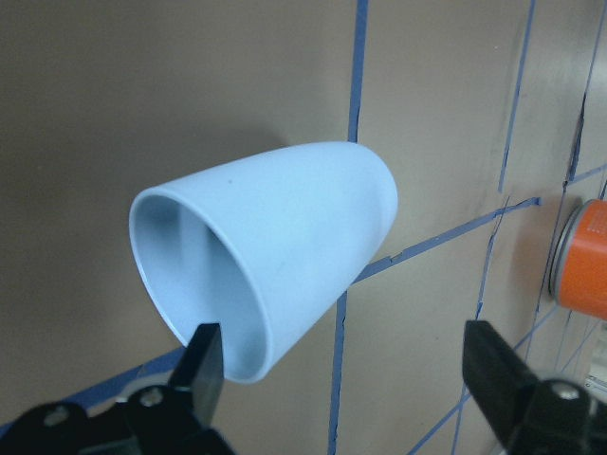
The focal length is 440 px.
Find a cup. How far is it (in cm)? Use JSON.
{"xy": [249, 245], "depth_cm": 13.6}
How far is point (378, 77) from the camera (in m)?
0.27
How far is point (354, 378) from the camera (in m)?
0.34
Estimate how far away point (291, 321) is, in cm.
14.7
